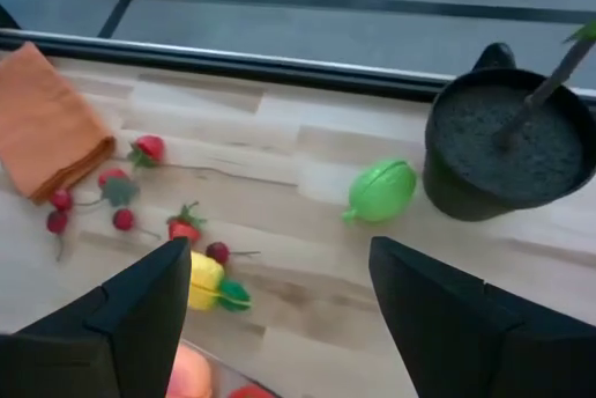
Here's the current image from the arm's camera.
Operator: Scanning the photo from the right edge inward, does the red cherry at (x=124, y=220) show up later than the green toy?
Robot: Yes.
Operator: If the green toy is pushed straight away from the red cherry at (x=124, y=220), which way does the green toy slide in the image, right or left?
Robot: Right.
Operator: If a printed copy of the photo were rotated by 180 degrees once, where would the strawberry at (x=185, y=225) be, right or left?
Robot: Right.
Operator: Should a centred tool travel away from or towards the left side of the frame to grab the strawberry at (x=185, y=225)?
Robot: Towards.
